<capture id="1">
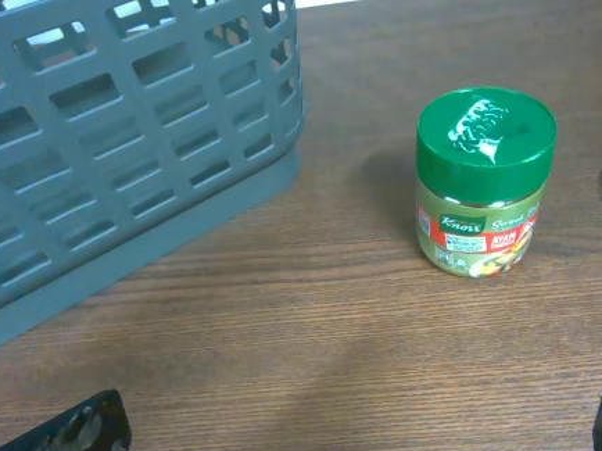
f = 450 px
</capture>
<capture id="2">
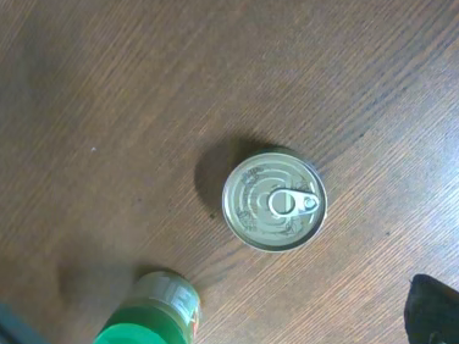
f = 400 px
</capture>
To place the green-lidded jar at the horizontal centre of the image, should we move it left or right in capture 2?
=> right
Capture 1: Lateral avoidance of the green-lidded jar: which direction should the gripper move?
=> left
